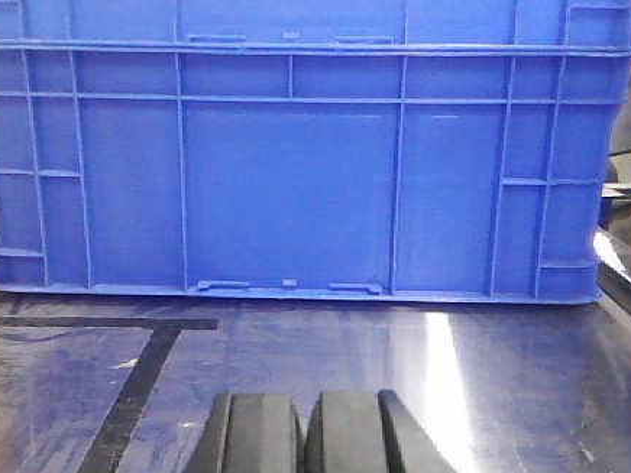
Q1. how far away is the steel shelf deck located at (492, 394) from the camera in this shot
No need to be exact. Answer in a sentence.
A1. The steel shelf deck located at (492, 394) sits 37 centimeters from the camera.

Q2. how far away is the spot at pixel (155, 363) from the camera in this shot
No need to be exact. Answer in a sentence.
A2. The spot at pixel (155, 363) sits 39 centimeters from the camera.

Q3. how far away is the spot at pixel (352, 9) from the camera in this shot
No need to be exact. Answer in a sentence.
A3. The spot at pixel (352, 9) sits 45 centimeters from the camera.

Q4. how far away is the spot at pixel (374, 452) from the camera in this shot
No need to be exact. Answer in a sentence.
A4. The spot at pixel (374, 452) sits 9 centimeters from the camera.

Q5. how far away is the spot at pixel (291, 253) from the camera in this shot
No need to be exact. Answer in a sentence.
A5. The spot at pixel (291, 253) sits 48 centimeters from the camera.

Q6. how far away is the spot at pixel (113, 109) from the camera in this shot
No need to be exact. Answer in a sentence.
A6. The spot at pixel (113, 109) sits 45 centimeters from the camera.

